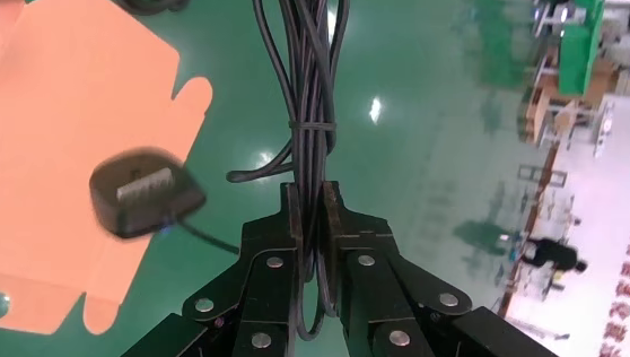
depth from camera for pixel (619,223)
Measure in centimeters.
Pixel (619,223) sits about 502.6 centimeters away.
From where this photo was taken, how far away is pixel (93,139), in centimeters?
Around 46.9 centimeters.
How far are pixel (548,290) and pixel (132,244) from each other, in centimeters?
Roughly 542.3 centimeters in a straight line.
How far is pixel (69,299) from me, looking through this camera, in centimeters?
I'd say 47.7 centimeters.
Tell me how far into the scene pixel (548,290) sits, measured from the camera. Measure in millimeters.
It's roughly 5174 millimeters from the lens.
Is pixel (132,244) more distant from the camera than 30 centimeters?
Yes
